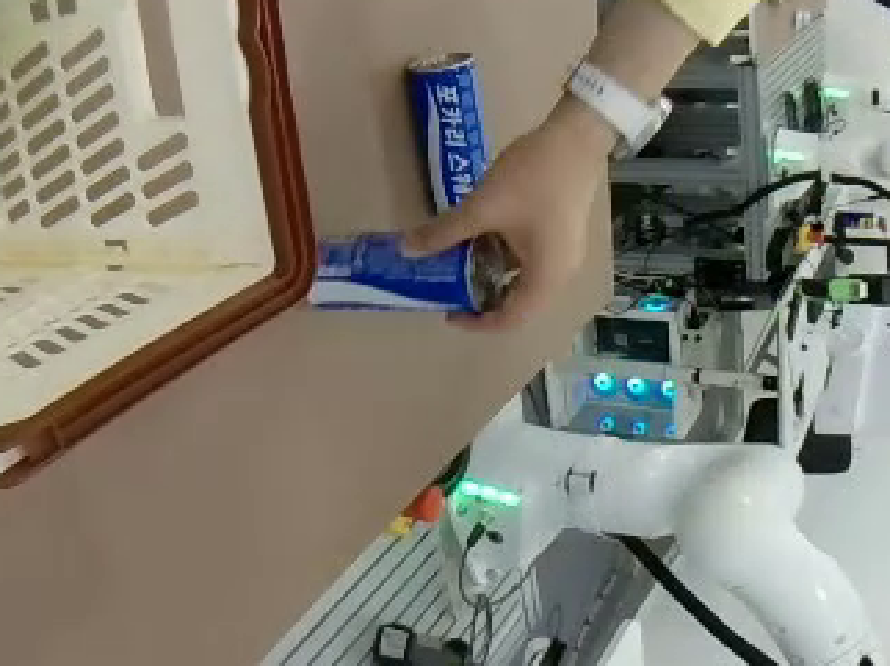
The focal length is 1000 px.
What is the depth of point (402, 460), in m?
0.84
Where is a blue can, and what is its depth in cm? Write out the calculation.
Pixel: (446, 84)
Endpoints: (417, 138), (482, 126)
Size in the image = sqrt((482 - 417)^2 + (138 - 126)^2) = 66 px
Actual size: about 5.3 cm
Depth = focal length * actual size / size in the image = 1000 * 5.3 / 66 = 80.3 cm
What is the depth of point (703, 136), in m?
2.89
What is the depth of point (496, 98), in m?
0.89
